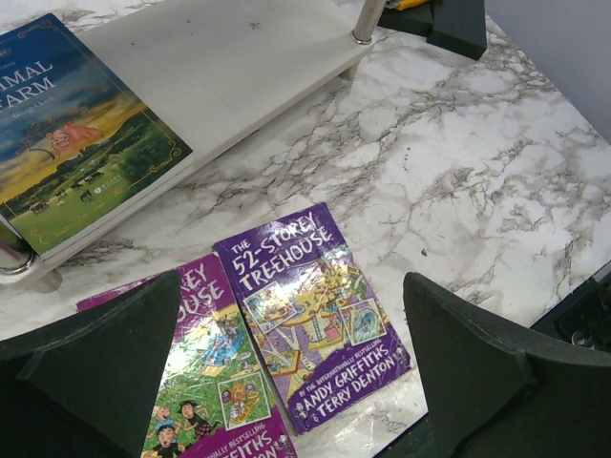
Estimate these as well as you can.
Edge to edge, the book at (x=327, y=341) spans 12.8 cm.
